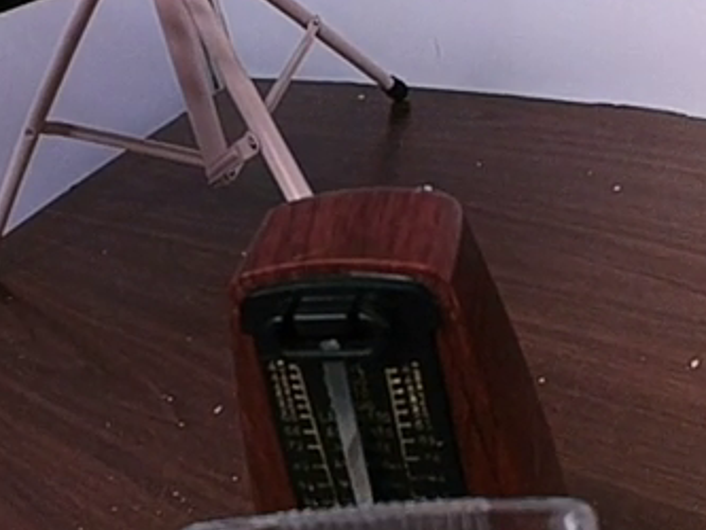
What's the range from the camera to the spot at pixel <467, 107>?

Around 63.6 centimetres.

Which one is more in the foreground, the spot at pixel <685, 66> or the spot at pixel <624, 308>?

The spot at pixel <624, 308>.

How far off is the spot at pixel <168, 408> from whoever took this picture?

Around 39.3 centimetres.

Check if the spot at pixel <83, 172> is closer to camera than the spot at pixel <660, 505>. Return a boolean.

False

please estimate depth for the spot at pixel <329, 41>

Around 57.7 centimetres.

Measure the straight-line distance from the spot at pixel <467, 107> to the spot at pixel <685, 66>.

Around 19.9 centimetres.

